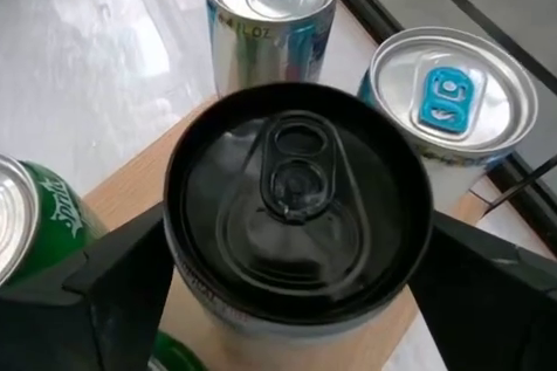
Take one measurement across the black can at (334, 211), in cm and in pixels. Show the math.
Physical size ~ 5.9 cm
Endpoints: (165, 211), (431, 211)
Apparent size = 431 - 165 = 266 px
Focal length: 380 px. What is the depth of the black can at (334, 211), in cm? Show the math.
Distance = focal length * physical size / apparent size = 380 * 5.9 / 266 = 8.4 cm
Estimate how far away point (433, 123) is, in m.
0.118
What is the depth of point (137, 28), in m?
0.395
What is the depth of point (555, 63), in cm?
154.4
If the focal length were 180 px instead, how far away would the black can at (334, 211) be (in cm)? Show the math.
Distance = focal length * physical size / apparent size = 180 * 5.9 / 266 = 4.0 cm
